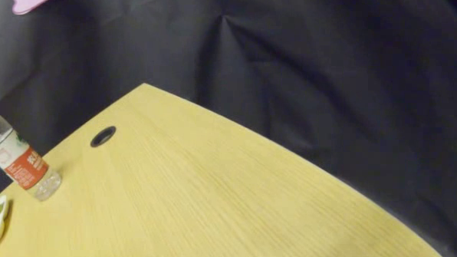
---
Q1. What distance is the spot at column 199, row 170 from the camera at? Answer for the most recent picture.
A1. 242 mm

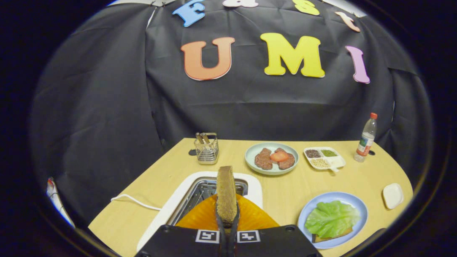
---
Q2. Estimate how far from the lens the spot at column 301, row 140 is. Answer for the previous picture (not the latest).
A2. 913 mm

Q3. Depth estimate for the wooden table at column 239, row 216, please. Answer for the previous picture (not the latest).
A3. 180 mm

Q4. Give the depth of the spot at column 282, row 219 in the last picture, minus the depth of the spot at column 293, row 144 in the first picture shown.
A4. -732 mm

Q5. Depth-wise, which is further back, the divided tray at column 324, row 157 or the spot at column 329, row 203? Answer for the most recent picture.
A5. The divided tray at column 324, row 157

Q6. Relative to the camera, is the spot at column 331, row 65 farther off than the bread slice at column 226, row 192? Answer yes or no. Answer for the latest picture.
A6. Yes

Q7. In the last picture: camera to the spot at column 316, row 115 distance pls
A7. 674 mm

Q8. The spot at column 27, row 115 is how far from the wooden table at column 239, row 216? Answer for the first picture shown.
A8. 675 mm

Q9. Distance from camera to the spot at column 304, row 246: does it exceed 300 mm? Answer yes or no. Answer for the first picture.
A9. No

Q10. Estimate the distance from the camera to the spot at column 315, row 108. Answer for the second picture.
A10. 663 mm

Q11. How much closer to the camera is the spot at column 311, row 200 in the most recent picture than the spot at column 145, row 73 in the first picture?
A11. 479 mm

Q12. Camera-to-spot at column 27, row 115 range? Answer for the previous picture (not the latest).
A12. 527 mm

